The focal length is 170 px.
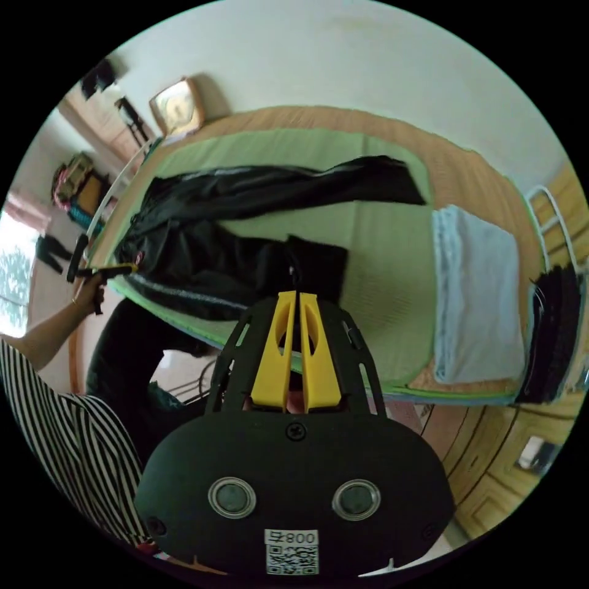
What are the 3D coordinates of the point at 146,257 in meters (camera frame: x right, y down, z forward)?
(-0.448, -0.125, 0.401)

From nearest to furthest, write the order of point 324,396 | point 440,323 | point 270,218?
point 324,396 < point 440,323 < point 270,218

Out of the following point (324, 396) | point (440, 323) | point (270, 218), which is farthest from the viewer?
point (270, 218)

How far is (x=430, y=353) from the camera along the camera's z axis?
0.27 m

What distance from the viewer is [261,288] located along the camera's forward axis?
0.33 metres

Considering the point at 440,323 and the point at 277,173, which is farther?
the point at 277,173

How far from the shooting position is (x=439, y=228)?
297mm

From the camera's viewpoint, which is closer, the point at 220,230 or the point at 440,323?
the point at 440,323

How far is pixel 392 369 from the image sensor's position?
0.28 metres

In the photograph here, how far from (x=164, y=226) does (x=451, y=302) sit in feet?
2.47

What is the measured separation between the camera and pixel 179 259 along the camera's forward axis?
14.85 inches

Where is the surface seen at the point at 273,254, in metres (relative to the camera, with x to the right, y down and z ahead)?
(-0.044, -0.089, 0.337)

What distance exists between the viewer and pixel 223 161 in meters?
0.44

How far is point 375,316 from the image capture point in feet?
0.98

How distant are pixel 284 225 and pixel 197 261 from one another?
22.0cm

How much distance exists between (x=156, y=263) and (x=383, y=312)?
0.57 metres

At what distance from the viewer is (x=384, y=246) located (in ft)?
1.05

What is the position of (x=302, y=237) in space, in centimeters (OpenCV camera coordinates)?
(1.3, -12.9, 34.6)

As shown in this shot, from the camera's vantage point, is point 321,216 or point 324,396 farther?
point 321,216

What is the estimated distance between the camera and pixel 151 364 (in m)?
0.38

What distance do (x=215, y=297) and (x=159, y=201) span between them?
0.47m

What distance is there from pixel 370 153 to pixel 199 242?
0.53m

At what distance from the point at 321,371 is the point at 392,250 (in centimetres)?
33.6
